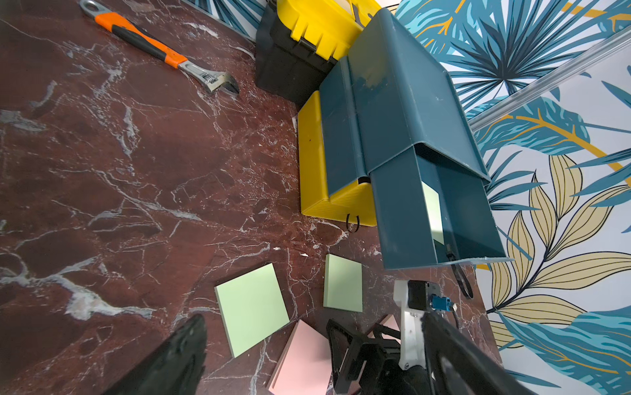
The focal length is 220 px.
Q1. What side-to-side motion aligns the claw with the green sticky note @ (253, 309)?
A1. left by 78mm

Q2. how far forward must the claw go to be level with the green sticky note @ (253, 309)
A2. 128mm

